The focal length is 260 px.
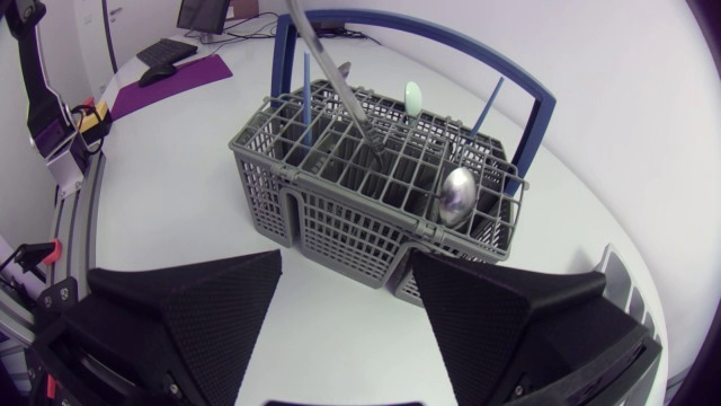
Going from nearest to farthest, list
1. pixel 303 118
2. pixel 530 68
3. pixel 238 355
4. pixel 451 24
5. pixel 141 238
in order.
pixel 238 355 → pixel 303 118 → pixel 141 238 → pixel 530 68 → pixel 451 24

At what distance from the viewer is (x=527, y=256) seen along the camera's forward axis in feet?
0.924

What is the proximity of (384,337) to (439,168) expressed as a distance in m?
0.158

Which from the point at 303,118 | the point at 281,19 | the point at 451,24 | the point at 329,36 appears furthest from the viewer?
the point at 329,36

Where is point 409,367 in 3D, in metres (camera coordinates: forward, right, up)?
(0.188, 0.054, -0.160)

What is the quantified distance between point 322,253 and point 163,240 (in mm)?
193

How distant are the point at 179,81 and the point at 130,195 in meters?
0.400

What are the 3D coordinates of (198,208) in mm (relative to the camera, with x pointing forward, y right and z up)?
(278, -188, -22)

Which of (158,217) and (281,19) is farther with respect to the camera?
(158,217)

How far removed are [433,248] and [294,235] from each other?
14.1 cm

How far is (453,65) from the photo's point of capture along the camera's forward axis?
2.157 feet

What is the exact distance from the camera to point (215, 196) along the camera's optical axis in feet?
0.963

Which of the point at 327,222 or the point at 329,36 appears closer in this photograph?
the point at 327,222

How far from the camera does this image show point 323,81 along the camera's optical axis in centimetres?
26.9

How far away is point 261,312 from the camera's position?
0.086m

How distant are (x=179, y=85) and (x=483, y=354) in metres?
0.717

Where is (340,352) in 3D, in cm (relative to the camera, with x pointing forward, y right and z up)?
(19.4, -0.8, -14.3)

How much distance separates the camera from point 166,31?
5.230 feet

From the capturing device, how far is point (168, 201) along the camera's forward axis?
277 mm

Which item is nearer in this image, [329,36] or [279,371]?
[279,371]

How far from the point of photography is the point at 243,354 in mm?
69

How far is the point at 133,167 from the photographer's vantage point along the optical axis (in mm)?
307

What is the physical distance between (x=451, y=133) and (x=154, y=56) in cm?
102.1
